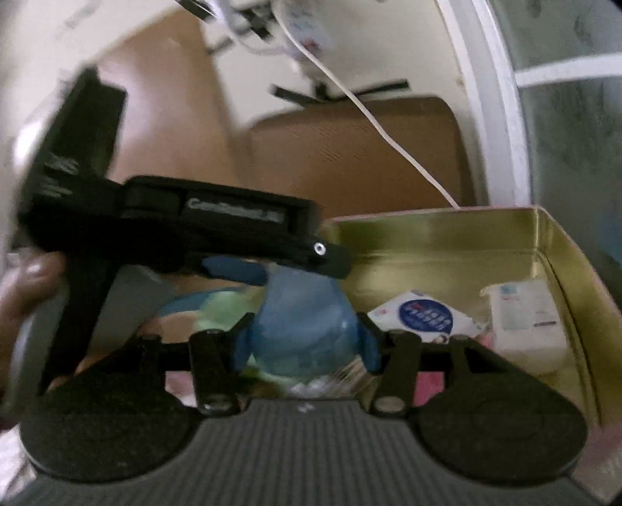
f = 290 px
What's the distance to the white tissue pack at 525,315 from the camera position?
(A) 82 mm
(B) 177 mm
(B)
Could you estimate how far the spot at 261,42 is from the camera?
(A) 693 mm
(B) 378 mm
(B)
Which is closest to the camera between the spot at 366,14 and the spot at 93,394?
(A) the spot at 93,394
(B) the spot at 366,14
(A)
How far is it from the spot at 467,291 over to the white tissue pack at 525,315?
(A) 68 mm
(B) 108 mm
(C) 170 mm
(B)
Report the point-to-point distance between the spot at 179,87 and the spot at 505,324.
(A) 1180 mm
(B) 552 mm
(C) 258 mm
(B)
